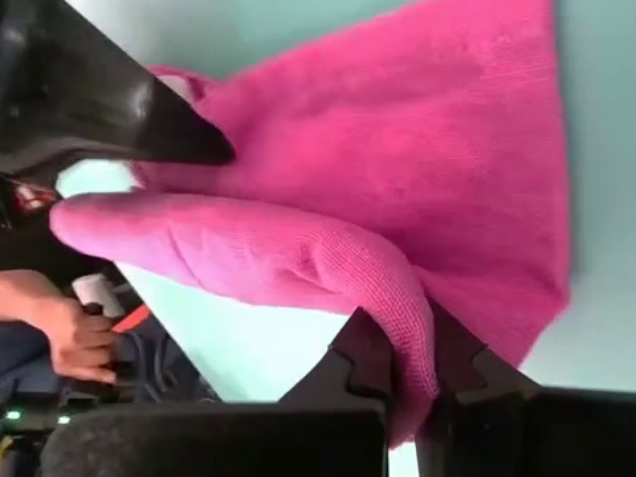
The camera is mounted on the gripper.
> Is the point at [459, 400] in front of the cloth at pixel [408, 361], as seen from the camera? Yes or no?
Yes.
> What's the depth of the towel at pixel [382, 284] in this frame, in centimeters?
Around 9.3cm.
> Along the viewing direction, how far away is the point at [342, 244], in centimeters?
Around 10.7cm.
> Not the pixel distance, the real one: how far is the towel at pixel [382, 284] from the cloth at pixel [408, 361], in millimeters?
Around 21mm.
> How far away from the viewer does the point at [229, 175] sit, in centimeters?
Around 17.6cm.
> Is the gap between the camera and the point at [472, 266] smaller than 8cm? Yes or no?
No.
